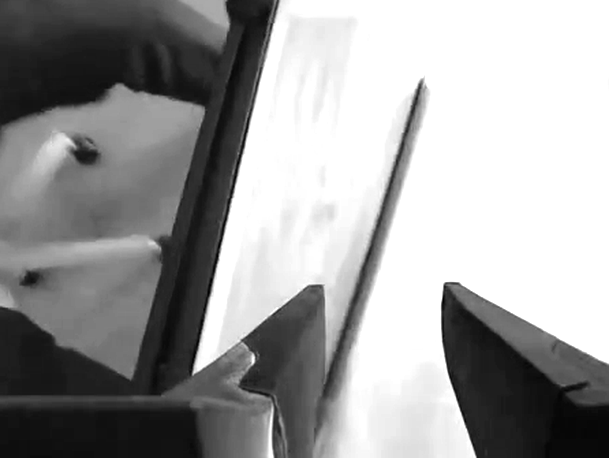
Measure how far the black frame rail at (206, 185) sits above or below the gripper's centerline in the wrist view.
0.9 centimetres up
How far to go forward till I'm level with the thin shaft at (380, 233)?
Approximately 5.1 centimetres
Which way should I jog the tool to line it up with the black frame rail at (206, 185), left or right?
Left
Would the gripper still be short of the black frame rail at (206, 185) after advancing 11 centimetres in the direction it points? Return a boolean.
False
